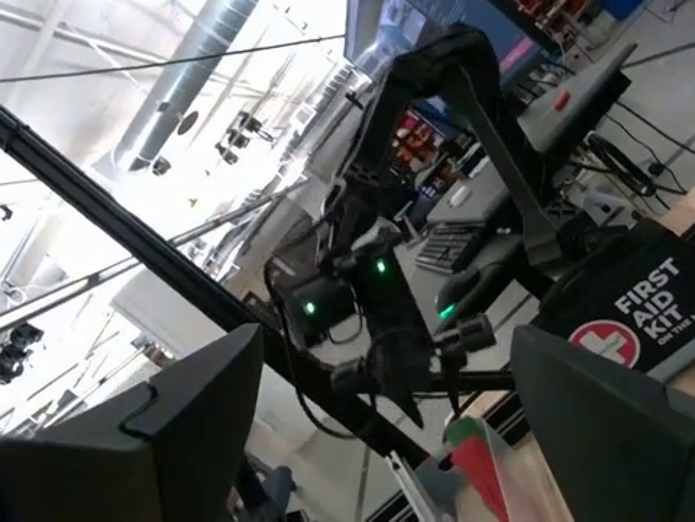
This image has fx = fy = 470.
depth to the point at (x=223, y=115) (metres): 4.575
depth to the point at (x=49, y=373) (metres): 4.099
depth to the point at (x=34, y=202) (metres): 3.561
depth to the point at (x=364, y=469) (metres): 3.028
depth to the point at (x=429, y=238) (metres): 1.475
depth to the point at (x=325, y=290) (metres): 0.464
